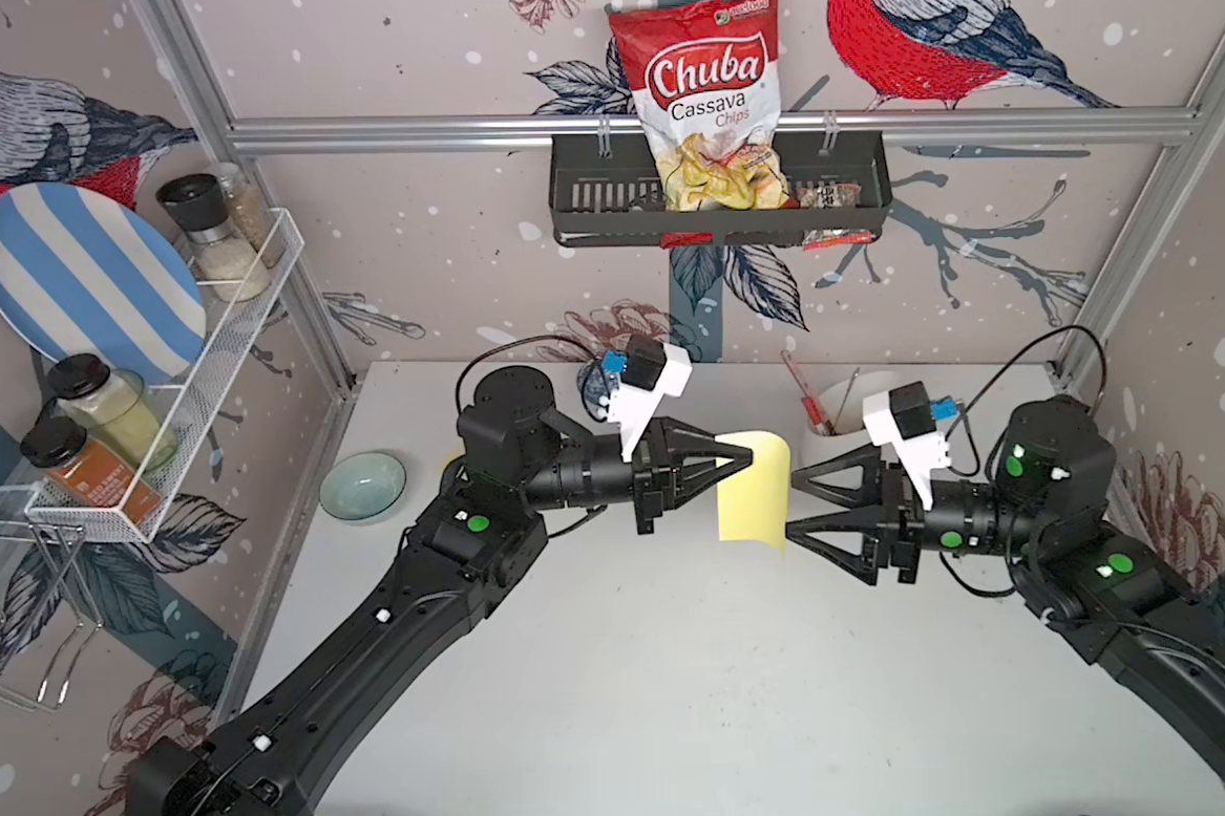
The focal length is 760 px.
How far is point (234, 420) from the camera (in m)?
1.01
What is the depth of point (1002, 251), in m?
1.15
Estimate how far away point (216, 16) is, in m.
0.87
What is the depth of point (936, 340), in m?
1.25
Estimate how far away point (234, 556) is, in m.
1.00
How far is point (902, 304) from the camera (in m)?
1.21
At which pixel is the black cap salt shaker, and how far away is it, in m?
(199, 207), 0.797 m
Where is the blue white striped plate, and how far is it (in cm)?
(65, 272), 70.6 cm
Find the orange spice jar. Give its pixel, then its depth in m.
(60, 449), 0.599 m
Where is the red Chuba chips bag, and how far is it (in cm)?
(701, 68), 80.9 cm
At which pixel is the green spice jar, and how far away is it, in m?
(109, 403), 0.652 m
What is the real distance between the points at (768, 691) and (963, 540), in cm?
40.3
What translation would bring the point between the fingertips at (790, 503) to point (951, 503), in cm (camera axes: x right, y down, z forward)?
11.5, -0.5, -5.1
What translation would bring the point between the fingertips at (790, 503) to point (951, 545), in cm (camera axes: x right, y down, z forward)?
11.7, 2.8, -4.4
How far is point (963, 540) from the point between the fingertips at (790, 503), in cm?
13.6
